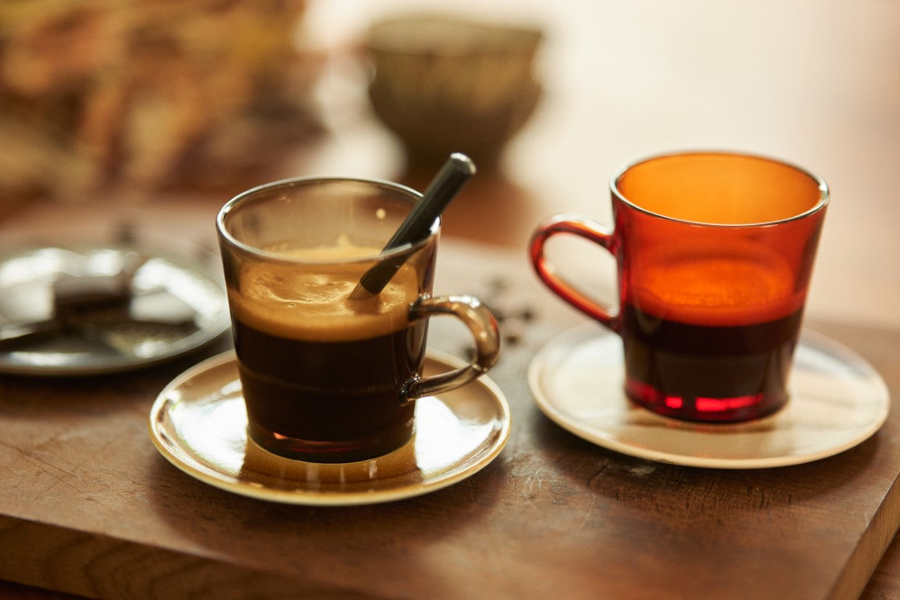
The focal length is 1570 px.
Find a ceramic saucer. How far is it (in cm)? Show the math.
Position in the image: (758, 444)
Edge pixels: (533, 395), (884, 416)
Span in pixels = sqrt((884 - 533)**2 + (416 - 395)**2) = 352 px
True span ~ 12.0 cm
Distance from the camera = focal length * true span / span in pixels = 1570 * 12.0 / 352 = 53.5 cm
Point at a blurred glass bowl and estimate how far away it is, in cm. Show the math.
Position in the image: (451, 85)
Edge pixels: (374, 73), (538, 96)
Span in pixels = sqrt((538 - 374)**2 + (96 - 73)**2) = 166 px
True span ~ 9.1 cm
Distance from the camera = focal length * true span / span in pixels = 1570 * 9.1 / 166 = 86.1 cm
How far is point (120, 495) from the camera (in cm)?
49.1
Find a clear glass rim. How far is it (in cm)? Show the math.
Position in the image: (312, 183)
Edge pixels: (216, 217), (439, 220)
Span in pixels = sqrt((439 - 216)**2 + (220 - 217)**2) = 223 px
True span ~ 7.2 cm
Distance from the camera = focal length * true span / span in pixels = 1570 * 7.2 / 223 = 50.7 cm
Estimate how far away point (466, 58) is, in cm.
84.5
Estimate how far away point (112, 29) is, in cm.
85.5
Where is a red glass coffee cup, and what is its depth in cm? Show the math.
Position in the image: (703, 279)
Edge pixels: (698, 419), (708, 152)
Span in pixels = sqrt((708 - 698)**2 + (419 - 152)**2) = 267 px
True span ~ 8.9 cm
Distance from the camera = focal length * true span / span in pixels = 1570 * 8.9 / 267 = 52.3 cm
